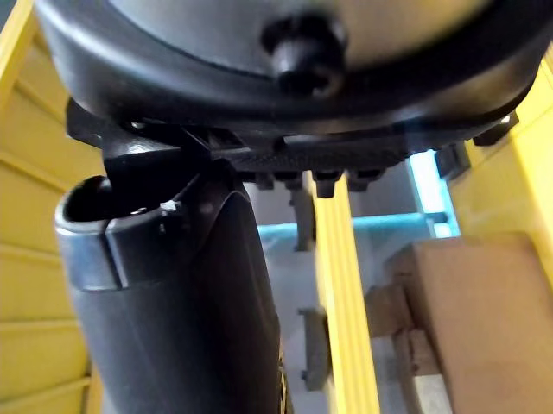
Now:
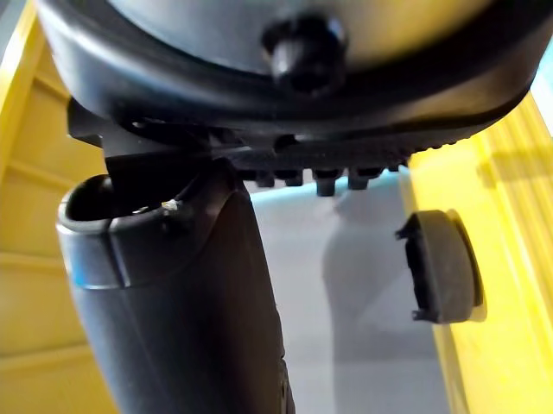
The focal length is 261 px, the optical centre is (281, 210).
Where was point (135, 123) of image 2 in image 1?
on the gripper
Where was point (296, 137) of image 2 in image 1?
on the gripper
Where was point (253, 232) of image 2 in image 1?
on the gripper
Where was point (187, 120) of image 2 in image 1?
on the gripper
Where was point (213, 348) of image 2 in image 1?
on the gripper
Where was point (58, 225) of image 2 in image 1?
on the gripper
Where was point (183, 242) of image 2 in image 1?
on the gripper
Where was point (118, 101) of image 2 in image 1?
on the gripper
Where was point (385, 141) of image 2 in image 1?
on the gripper
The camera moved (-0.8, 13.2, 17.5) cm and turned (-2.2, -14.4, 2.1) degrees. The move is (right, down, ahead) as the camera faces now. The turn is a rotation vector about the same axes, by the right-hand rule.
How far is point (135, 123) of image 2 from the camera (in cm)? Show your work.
Match in image 1: it moves with the camera, so can't triangulate
Depth by eye ≈ 6.4 cm
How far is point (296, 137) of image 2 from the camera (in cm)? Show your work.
Match in image 1: it moves with the camera, so can't triangulate
Depth by eye ≈ 6.5 cm
